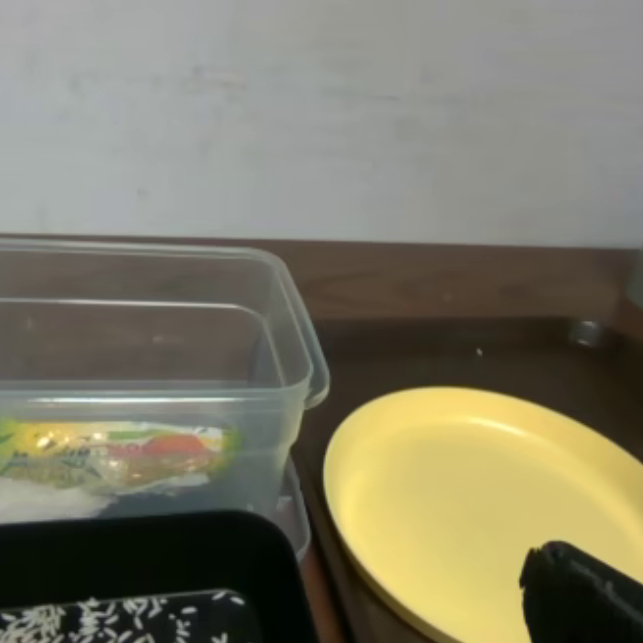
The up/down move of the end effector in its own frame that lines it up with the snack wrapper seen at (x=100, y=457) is 10 cm down.
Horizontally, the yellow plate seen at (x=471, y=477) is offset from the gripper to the right.
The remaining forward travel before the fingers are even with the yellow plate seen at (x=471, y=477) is 21 cm.
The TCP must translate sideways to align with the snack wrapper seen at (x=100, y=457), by 7 cm left.
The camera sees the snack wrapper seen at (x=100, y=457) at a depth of 30 cm.
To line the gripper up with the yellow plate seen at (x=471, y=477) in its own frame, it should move 12 cm right and 14 cm down.
